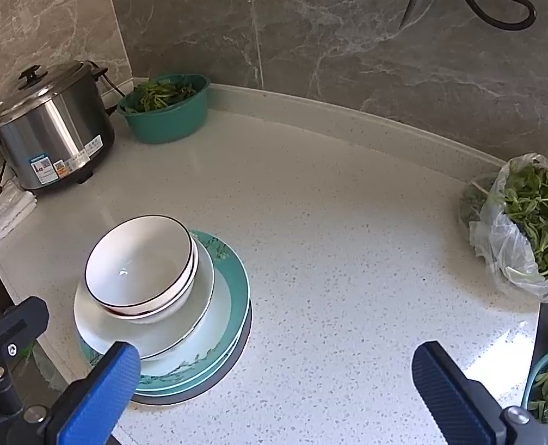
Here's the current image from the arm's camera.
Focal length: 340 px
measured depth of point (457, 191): 49.0cm
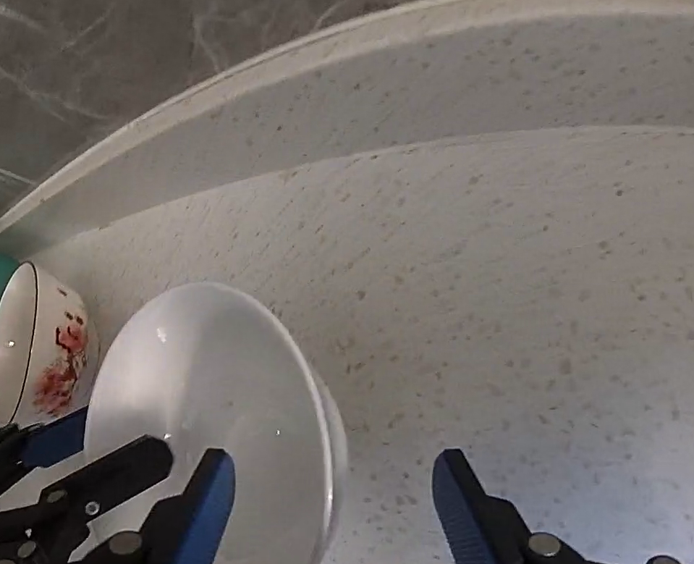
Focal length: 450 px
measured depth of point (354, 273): 18.2cm
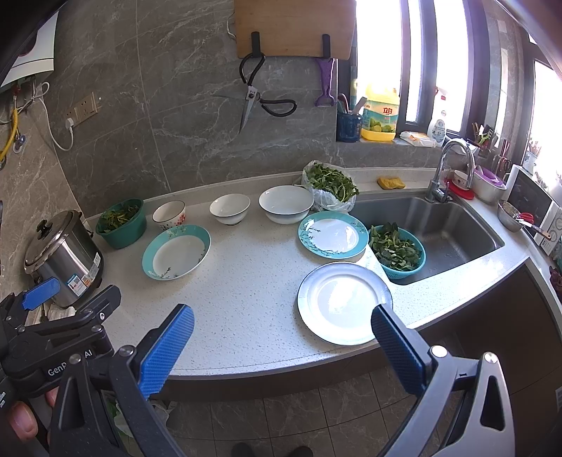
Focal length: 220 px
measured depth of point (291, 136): 65.5cm
